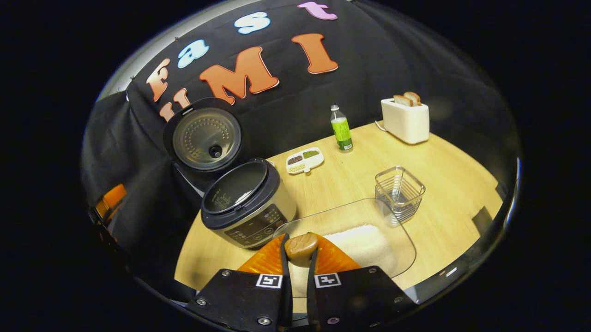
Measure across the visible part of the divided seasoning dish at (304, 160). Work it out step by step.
Actual span ~ 16.5 cm
Edges: (286, 169), (322, 154)
Span in the image = sqrt((322 - 286)**2 + (169 - 154)**2) = 39 px
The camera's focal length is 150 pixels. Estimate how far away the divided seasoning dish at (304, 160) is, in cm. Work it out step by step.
Distance from the camera = focal length * actual span / span in the image = 150 * 16.5 / 39 = 63.5 cm
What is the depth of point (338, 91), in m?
0.653
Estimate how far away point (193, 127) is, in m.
0.316
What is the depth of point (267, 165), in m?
0.363
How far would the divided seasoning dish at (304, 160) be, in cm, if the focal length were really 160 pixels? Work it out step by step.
Distance from the camera = focal length * actual span / span in the image = 160 * 16.5 / 39 = 67.7 cm
